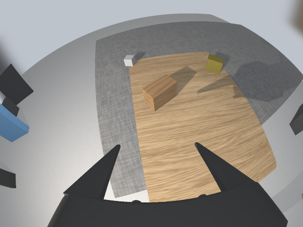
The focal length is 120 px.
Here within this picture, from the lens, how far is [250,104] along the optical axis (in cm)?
24.4

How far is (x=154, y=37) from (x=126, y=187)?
542 millimetres

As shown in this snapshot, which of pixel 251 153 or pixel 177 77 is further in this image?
pixel 177 77

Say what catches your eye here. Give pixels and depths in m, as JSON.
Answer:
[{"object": "cube", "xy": [129, 60], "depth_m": 0.334}, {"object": "block", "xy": [160, 91], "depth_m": 0.226}]

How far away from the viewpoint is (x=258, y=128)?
0.21 meters

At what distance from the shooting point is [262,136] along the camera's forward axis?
195mm

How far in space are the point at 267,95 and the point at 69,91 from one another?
216.1cm

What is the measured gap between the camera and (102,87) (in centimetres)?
31.3

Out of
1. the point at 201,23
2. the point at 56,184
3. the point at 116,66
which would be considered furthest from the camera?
the point at 56,184

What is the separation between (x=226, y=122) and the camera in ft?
0.74

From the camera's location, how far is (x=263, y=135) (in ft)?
0.64

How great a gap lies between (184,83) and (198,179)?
0.724 feet

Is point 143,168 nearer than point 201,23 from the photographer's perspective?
Yes

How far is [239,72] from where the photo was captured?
310 mm

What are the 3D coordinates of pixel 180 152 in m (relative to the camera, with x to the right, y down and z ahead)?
(0.052, 0.070, 0.206)

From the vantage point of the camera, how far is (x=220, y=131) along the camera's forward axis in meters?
0.22

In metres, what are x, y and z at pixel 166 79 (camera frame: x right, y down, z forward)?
(0.031, -0.071, 0.243)

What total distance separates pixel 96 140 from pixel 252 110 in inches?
49.15
